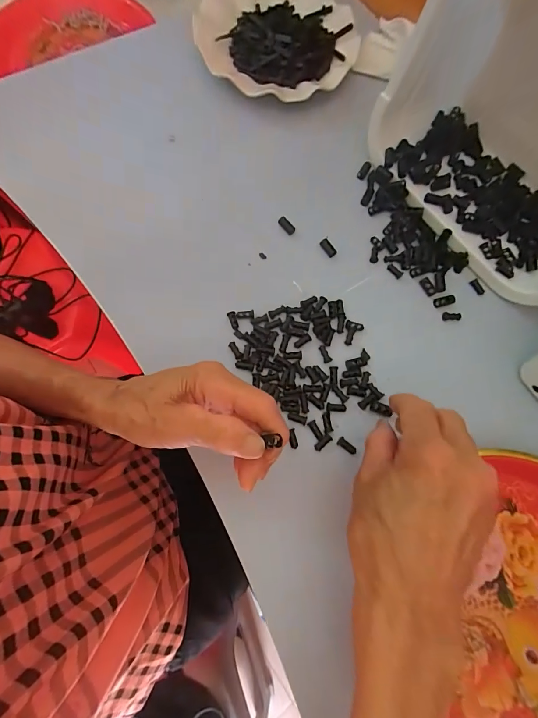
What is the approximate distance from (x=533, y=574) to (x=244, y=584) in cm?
31.4

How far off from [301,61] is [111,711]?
670 mm

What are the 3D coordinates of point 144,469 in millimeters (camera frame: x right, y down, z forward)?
(-135, 120, 365)

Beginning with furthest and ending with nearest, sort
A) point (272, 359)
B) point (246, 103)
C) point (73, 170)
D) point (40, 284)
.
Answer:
point (40, 284) > point (73, 170) > point (246, 103) > point (272, 359)

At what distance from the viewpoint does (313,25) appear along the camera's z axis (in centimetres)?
38.4

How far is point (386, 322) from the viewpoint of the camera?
12.35 inches

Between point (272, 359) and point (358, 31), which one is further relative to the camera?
point (358, 31)

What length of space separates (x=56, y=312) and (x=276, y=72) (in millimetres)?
478

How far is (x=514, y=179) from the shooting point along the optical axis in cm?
35.4

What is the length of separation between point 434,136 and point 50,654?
52.4 cm

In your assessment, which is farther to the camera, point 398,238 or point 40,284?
point 40,284

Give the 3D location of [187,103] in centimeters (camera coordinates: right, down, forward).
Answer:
(-9.8, -30.7, 40.4)

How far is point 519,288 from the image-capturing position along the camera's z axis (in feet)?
1.022

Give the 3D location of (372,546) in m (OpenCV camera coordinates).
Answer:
(0.053, 0.096, 0.171)

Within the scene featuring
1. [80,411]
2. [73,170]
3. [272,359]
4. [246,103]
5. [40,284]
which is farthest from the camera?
[40,284]

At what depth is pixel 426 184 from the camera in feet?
1.116

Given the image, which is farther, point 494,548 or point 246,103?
point 246,103

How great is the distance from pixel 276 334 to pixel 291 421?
79mm

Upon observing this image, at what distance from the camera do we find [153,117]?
42.9 cm

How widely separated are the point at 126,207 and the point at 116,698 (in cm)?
60.6

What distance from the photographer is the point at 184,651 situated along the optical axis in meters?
0.369

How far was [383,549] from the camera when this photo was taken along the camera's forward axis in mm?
167

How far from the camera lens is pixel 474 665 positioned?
23.8cm
